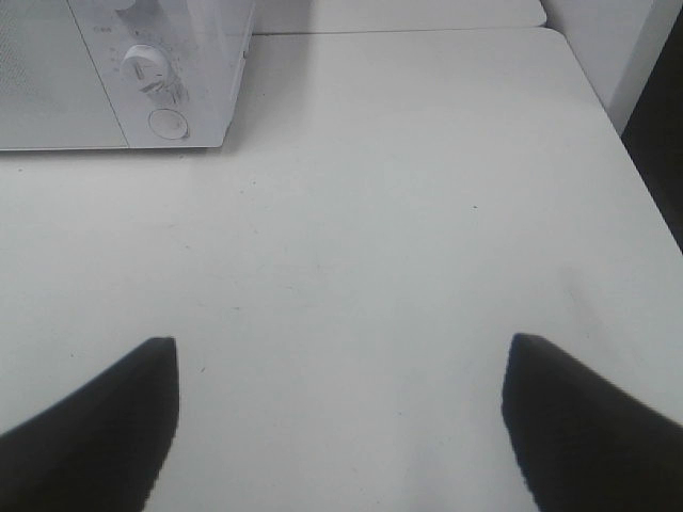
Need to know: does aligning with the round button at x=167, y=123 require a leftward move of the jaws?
yes
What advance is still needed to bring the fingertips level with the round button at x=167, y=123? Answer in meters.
~0.407 meters
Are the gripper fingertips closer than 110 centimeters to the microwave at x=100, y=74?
yes
